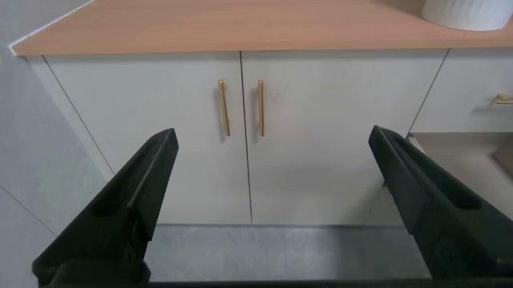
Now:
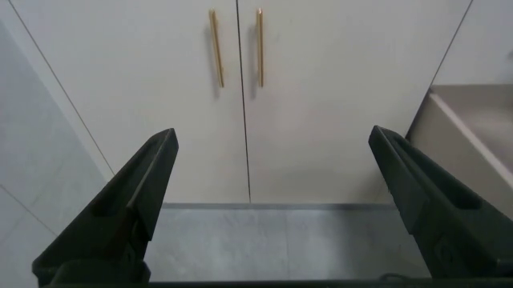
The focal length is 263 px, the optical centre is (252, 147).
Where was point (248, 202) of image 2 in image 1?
[250, 222]
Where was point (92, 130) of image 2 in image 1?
[112, 165]
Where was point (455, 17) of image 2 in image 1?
[427, 82]
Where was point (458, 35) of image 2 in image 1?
[430, 95]
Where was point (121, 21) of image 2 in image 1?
[143, 84]
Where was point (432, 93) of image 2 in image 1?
[410, 136]
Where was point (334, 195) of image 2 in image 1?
[328, 217]
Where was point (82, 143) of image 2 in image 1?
[102, 175]
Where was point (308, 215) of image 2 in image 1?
[305, 233]
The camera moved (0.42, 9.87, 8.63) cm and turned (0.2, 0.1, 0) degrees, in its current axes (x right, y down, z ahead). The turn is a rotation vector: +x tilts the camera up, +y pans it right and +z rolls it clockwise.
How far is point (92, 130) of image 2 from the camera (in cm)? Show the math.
Match in image 1: (112, 165)
Lens distortion: small
Corrected for the turn = (112, 165) rotated by (-0.2, -0.1, 0) degrees = (111, 166)
Parallax in y = 166 - 130 = 36 px
Pixels from centre = 166 - 147 = 19 px
Depth = (focal length * move down - pixels from centre * move ahead) / parallax = (263 * 9.87 - 19 * 8.63) / 36 = (2595.81 - 163.97) / 36 = 2431.84 / 36 = 67.6 cm
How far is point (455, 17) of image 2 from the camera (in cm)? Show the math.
Match in image 1: (427, 82)
Lens distortion: too large to triangulate
Depth by eye ≈ 46.2 cm
